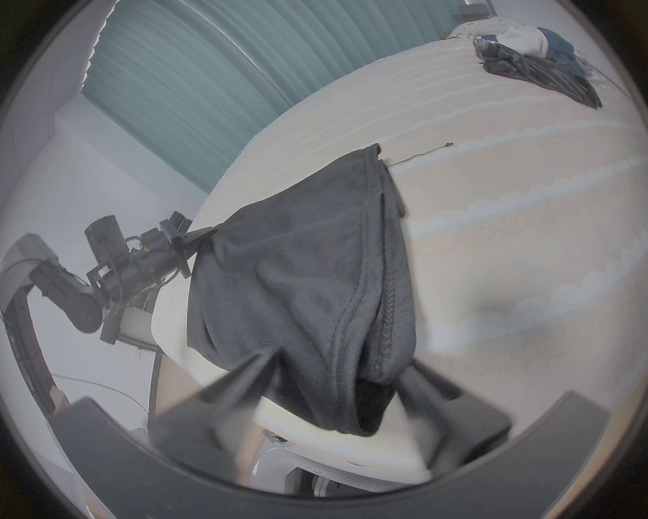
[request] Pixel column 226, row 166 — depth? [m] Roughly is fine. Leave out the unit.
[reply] 1.71
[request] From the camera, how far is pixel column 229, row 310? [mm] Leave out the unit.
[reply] 202
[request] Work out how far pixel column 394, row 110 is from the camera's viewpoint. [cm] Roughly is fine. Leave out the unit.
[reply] 22
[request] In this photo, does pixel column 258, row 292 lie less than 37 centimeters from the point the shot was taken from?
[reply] yes
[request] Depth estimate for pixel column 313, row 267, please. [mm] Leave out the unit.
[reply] 167
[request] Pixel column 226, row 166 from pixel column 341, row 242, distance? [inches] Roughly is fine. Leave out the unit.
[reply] 87
